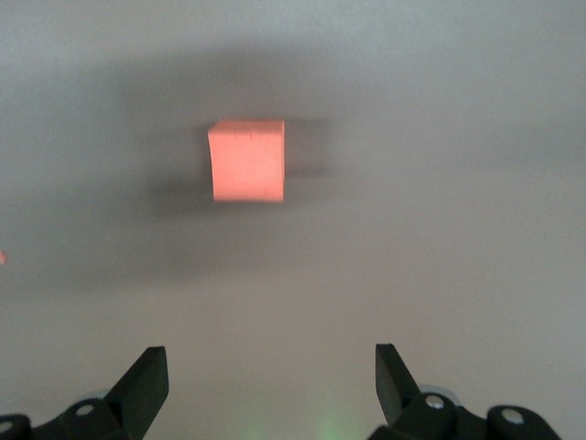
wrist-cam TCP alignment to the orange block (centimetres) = left: 3, up: 10
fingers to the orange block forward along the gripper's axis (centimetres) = 16
